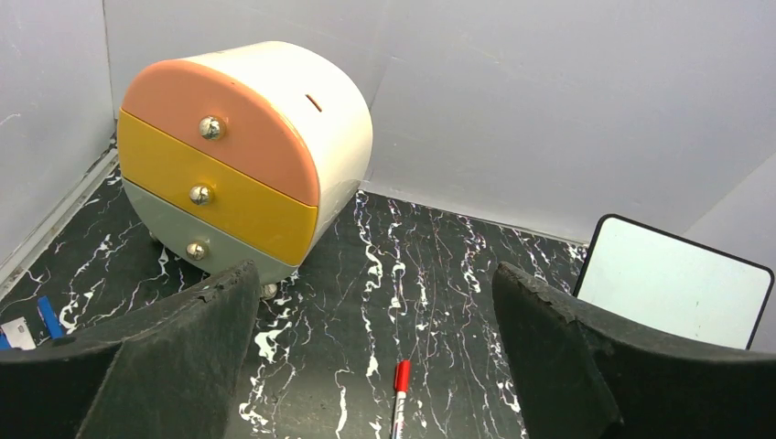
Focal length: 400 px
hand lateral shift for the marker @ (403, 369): 29 millimeters right.
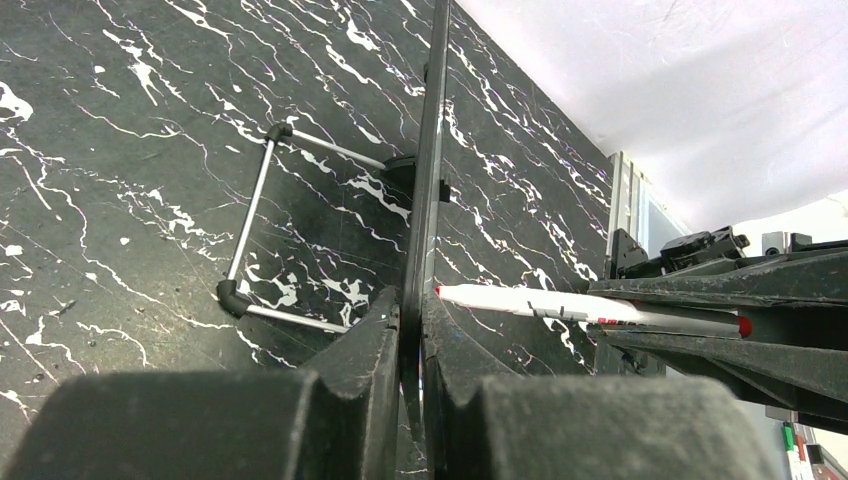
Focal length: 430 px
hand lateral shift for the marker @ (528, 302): 42 millimeters right.
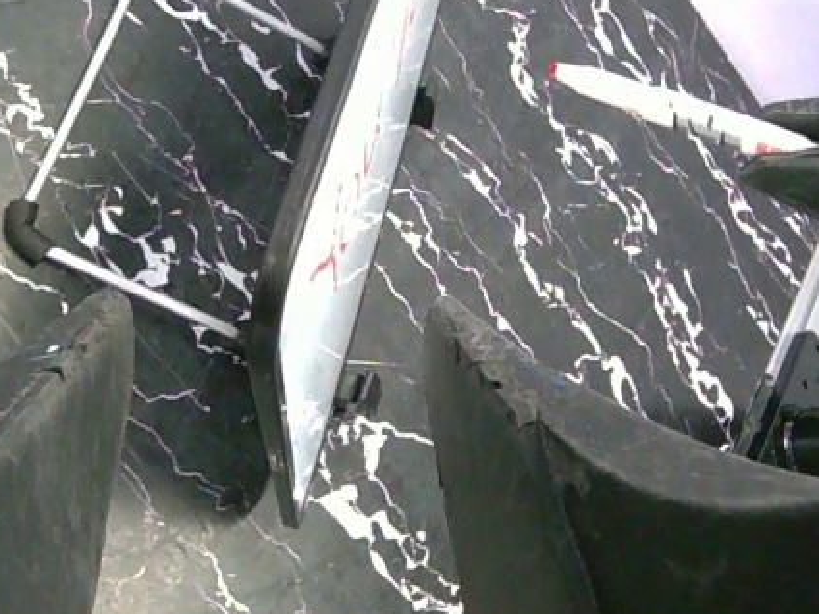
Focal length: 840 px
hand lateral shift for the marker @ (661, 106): 108 millimeters right.
